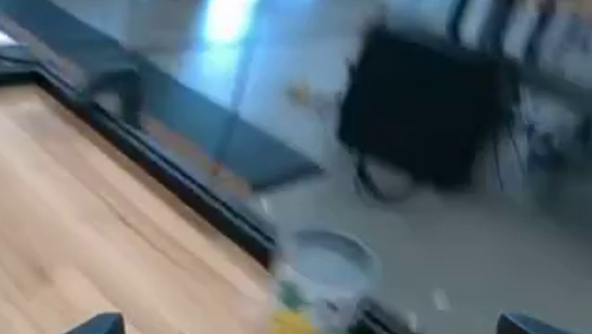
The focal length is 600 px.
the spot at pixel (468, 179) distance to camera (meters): 2.54
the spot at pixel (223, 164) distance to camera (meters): 2.41
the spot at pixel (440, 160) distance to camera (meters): 2.43
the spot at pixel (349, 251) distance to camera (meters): 0.42
